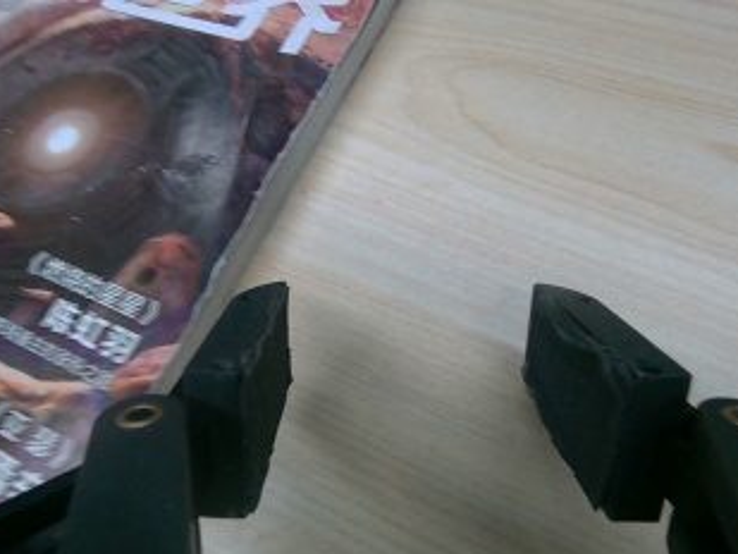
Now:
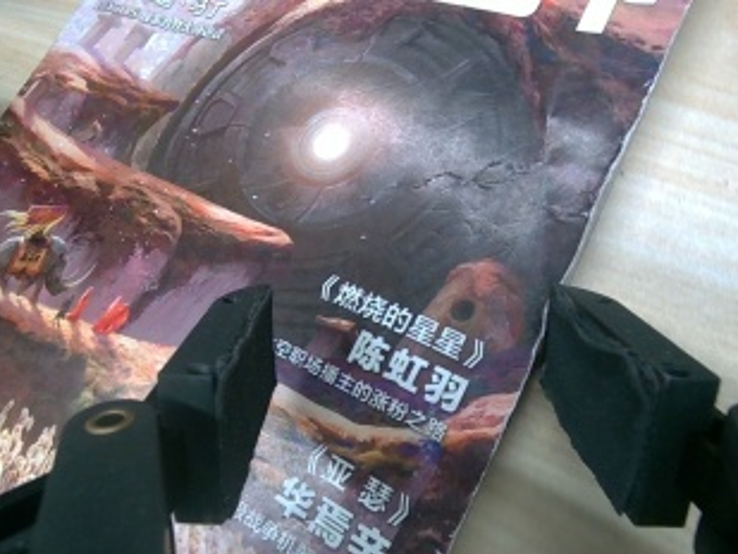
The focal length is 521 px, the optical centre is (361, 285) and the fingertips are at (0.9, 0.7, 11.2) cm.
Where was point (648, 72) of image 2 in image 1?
[319, 83]
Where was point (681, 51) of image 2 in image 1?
[364, 91]
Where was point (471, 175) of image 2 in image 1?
[175, 165]
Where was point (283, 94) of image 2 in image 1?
[29, 96]
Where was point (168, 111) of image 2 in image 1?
out of view
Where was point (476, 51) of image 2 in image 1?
[198, 66]
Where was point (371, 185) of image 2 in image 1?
[92, 174]
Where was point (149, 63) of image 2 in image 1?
out of view
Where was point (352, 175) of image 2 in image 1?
[76, 166]
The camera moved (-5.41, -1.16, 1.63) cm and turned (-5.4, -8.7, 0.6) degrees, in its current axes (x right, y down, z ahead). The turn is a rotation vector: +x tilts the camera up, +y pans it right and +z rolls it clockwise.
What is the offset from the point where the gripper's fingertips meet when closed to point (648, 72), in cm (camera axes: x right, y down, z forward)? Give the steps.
Same point in image 1: (319, 83)
Lens distortion: small
With the camera's turn undone = (319, 83) rotated by (5.4, 8.7, -0.6) degrees = (396, 24)
Parallax in x = 396 − 648 = -252 px
Pixels from centre = 396 − 361 = 35 px
Depth = (focal length × move right − pixels from centre × move ahead) / parallax = (521 × (-5.41) − 35 × 1.63) / (-252) = (-2818.61 − 57.05) / (-252) = -2875.66 / (-252) = 11.4 cm
Right of the camera = (x − centre x) × depth / focal length = (648 − 361) × 11.4 / 521 = 6.3 cm
Down from the camera = (y − centre y) × depth / focal length = (72 − 285) × 11.4 / 521 = -4.7 cm
From the fingertips = (right, down, depth) − fingertips = (6.3, -4.7, 11.4) − (0.9, 0.7, 11.2) = (5.4, -5.4, 0.2) cm
Between the fingers? no
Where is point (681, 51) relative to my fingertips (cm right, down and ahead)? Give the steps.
Same point in image 1: (364, 91)
Lens distortion: small
With the camera's turn undone = (364, 91) rotated by (5.4, 8.7, -0.6) degrees = (443, 29)
Parallax in x = 443 − 681 = -238 px
Pixels from centre = 443 − 361 = 82 px
Depth = (focal length × move right − pixels from centre × move ahead) / parallax = (521 × (-5.41) − 82 × 1.63) / (-238) = (-2818.61 − 133.66) / (-238) = -2952.27 / (-238) = 12.4 cm
Right of the camera ≈ 7.7 cm
Down from the camera ≈ -5.7 cm
From the fingertips = (right, down, depth) − fingertips = (7.7, -5.7, 12.4) − (0.9, 0.7, 11.2) = (6.8, -6.4, 1.2) cm
Between the fingers? no
